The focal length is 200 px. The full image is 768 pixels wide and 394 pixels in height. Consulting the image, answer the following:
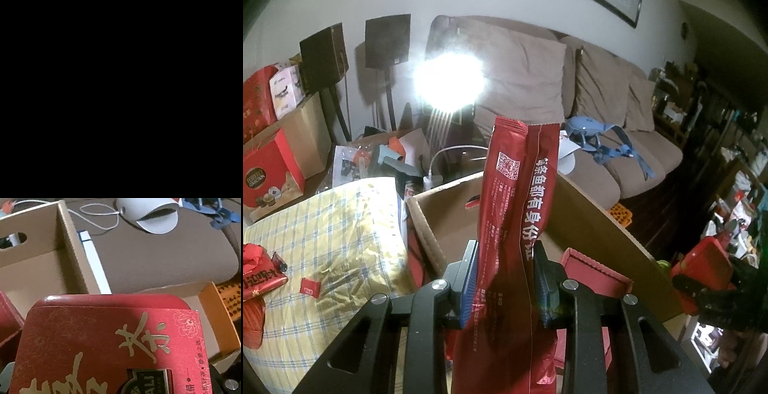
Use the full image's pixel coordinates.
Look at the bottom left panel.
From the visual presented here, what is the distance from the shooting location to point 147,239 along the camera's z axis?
57.6cm

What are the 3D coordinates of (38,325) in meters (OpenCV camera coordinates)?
(-0.033, 0.012, 0.076)

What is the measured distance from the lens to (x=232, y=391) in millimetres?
66

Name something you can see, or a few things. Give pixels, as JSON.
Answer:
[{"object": "brown sofa", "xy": [181, 208]}]

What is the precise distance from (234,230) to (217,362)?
46.2cm

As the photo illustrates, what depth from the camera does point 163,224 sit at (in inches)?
23.58

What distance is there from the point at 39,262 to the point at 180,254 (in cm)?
39.2

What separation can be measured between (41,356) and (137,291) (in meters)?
0.48

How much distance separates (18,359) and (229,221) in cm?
78.0

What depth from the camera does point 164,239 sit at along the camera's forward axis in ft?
1.91

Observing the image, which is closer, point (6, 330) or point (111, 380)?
point (111, 380)

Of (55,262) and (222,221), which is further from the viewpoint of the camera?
(222,221)

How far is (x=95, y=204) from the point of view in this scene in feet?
2.21

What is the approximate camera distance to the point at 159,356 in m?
0.07

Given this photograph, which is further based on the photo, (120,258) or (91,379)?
(120,258)

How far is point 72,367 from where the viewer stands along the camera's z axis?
0.215ft

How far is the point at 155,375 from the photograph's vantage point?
0.208 ft

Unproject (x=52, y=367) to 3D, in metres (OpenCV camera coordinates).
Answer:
(-0.024, 0.025, 0.065)
